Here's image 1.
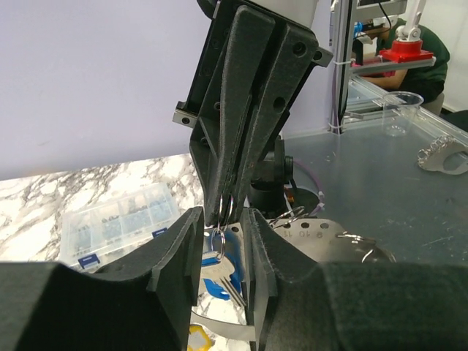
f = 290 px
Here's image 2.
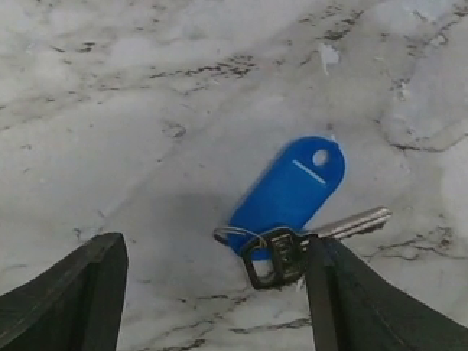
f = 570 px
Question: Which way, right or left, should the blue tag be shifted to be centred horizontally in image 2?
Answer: left

